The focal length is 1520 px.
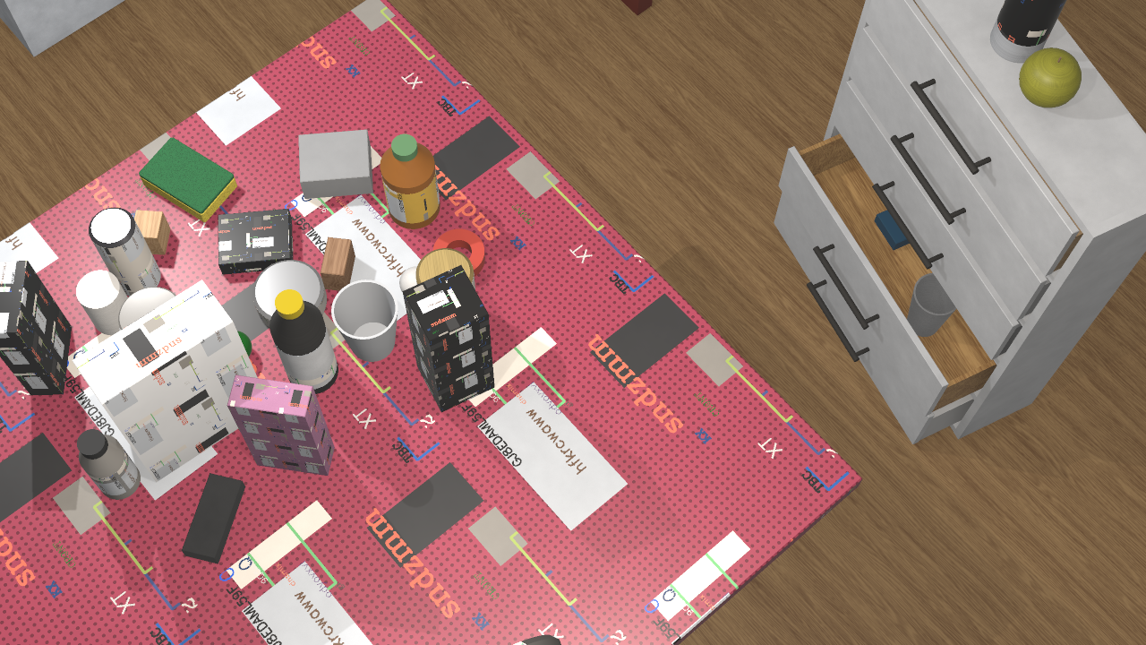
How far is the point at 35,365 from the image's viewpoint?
5.607 ft

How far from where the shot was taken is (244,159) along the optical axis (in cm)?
193.0

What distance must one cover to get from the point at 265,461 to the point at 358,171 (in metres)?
0.382

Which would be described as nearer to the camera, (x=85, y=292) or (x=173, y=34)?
(x=85, y=292)

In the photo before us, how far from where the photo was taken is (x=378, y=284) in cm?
175.7

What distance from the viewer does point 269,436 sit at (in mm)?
1657

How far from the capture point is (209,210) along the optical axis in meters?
1.879

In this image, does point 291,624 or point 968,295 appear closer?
point 291,624

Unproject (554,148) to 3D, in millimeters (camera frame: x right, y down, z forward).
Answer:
(-36, -341, 2974)

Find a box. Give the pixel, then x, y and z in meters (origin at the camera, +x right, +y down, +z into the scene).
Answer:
[335, 164], at (-0.294, -0.195, 1.879)

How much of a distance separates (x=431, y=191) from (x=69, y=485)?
54.0 centimetres

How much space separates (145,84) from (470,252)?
1.413 meters

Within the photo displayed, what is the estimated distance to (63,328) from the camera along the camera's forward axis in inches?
70.50

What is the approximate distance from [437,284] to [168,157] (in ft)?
1.561

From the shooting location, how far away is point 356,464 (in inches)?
69.11

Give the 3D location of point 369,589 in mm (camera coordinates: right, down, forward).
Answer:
(-227, 297, 1693)

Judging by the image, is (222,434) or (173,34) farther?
(173,34)

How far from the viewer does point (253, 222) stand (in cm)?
186.0
